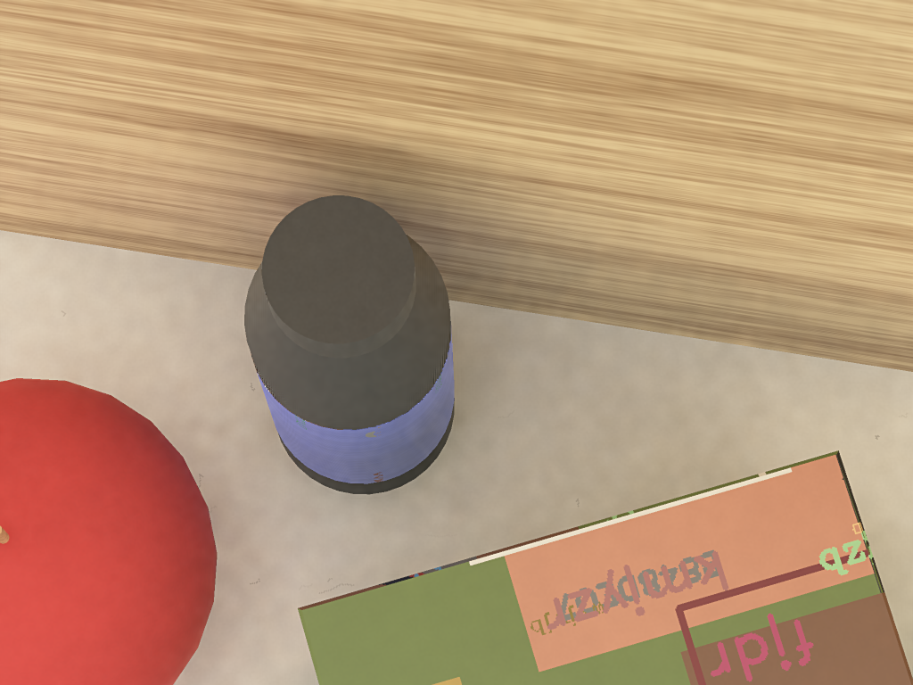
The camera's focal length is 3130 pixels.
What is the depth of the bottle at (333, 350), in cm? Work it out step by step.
Real size ≈ 4.2 cm
Edges: (259, 376), (449, 312)
Size in the image = √((449 - 259)² + (376 - 312)²) = 200 px
Distance = focal length × real size / size in the image = 3130 × 4.2 / 200 = 65.7 cm
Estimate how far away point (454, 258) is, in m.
0.708
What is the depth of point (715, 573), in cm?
65.4
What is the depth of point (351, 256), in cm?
61.4
